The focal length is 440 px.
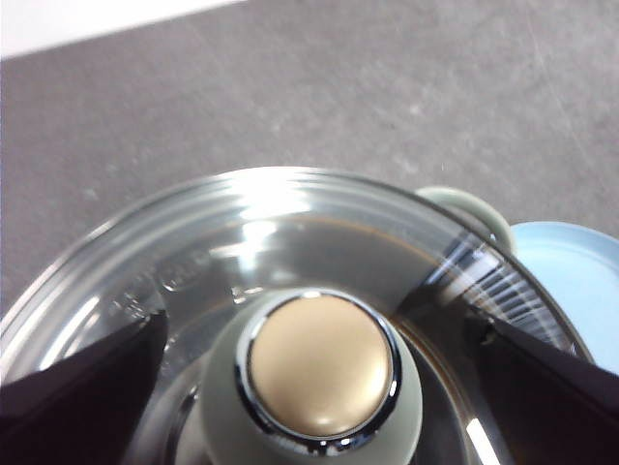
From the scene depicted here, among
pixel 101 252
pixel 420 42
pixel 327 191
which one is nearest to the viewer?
pixel 101 252

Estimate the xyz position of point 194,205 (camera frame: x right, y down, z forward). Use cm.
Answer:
(-6.0, -1.3, 21.7)

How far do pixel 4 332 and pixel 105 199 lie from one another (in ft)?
0.717

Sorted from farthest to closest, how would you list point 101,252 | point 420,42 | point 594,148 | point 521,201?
point 420,42 > point 594,148 > point 521,201 > point 101,252

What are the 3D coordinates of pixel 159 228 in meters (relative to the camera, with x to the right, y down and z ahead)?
(-0.076, -0.002, 0.211)

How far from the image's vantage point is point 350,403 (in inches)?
4.57

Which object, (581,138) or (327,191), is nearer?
(327,191)

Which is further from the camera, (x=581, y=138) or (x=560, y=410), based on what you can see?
(x=581, y=138)

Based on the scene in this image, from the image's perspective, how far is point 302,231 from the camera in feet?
0.750

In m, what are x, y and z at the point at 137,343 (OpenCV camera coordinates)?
(-0.044, 0.027, 0.110)

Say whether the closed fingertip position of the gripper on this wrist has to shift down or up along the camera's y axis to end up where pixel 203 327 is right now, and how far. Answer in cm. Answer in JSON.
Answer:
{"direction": "down", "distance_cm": 2.0}

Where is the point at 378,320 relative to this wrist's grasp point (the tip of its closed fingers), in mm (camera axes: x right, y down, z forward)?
(19, -1, 0)

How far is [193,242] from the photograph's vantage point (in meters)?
0.216

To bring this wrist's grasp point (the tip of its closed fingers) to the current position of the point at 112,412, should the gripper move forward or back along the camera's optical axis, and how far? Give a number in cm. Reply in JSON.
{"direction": "back", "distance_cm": 3.2}

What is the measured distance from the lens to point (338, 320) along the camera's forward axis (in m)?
0.129

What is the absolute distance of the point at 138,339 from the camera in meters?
0.110

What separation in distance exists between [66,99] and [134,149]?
0.104m

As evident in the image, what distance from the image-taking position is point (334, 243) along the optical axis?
0.232 meters

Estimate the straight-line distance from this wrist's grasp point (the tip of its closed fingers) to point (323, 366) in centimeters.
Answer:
1.5

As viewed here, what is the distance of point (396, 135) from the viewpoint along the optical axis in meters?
0.451

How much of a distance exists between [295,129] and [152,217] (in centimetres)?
25.9

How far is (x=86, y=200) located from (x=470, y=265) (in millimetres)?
315

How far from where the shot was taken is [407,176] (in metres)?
0.420

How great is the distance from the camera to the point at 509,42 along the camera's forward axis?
0.566 meters

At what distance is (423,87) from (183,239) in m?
0.378

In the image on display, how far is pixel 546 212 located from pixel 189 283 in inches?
13.39

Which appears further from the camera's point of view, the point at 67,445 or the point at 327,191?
the point at 327,191
